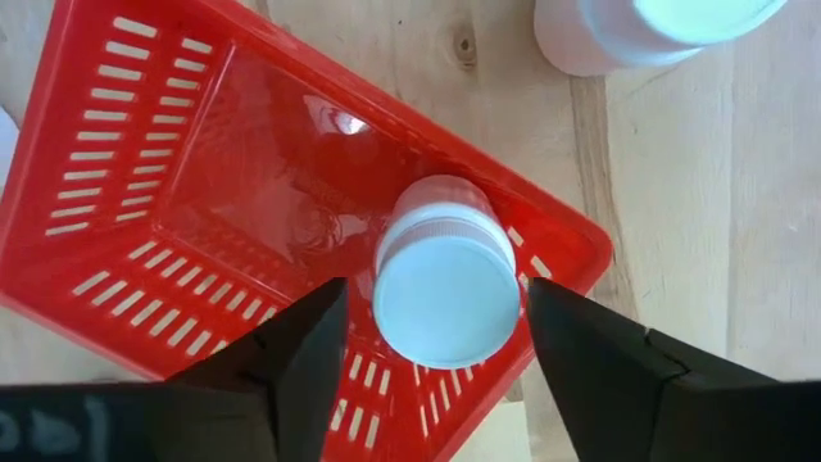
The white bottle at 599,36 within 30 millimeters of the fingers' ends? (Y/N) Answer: N
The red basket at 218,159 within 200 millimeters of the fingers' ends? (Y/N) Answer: Y
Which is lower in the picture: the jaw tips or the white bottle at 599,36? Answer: the jaw tips
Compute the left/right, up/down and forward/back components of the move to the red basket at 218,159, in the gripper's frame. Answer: 87 millimeters to the left, 23 millimeters up, 69 millimeters forward
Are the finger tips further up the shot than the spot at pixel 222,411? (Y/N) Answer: Y
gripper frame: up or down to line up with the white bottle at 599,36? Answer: up
